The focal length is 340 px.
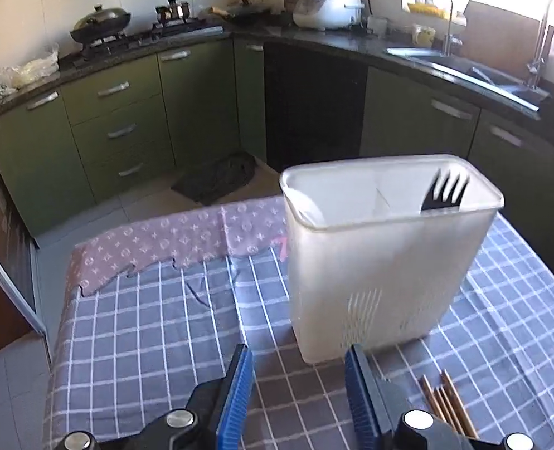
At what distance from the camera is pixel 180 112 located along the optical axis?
5.430ft

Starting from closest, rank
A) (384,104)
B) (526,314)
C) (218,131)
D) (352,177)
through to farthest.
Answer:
(352,177)
(526,314)
(384,104)
(218,131)

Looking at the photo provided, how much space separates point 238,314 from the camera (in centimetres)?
32.0

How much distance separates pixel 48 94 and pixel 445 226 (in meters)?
1.606

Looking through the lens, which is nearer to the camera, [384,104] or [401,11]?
[384,104]

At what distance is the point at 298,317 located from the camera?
0.248 m

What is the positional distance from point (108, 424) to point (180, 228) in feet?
0.845

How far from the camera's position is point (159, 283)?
361 mm

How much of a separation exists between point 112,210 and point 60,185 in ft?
1.135

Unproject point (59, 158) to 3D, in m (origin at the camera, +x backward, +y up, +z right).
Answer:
(-1.376, 0.349, -1.030)

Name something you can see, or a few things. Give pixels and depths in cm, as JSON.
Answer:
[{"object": "black fork", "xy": [446, 191], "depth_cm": 24.0}, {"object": "checked tablecloth", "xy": [167, 330], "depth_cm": 31.1}, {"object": "translucent white utensil holder", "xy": [384, 263], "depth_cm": 20.3}]

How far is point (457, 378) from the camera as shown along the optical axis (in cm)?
25.5

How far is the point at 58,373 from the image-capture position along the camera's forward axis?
271 millimetres

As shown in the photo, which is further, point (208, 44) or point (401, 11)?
point (208, 44)

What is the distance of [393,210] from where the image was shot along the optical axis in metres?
0.248

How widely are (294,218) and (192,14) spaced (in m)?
2.139

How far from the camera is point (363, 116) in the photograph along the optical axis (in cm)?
110.9

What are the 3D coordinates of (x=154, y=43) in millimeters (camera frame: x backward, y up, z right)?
(-1389, 871, -579)
